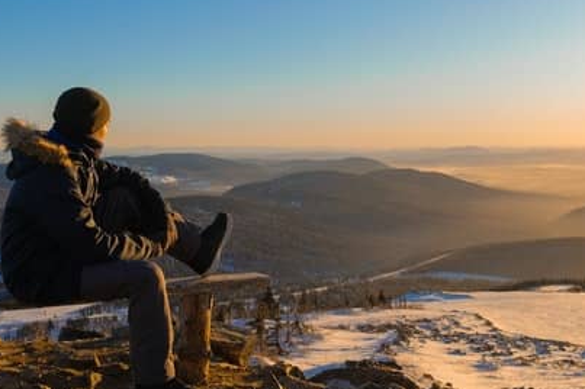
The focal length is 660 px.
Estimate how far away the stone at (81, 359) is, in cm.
622.7
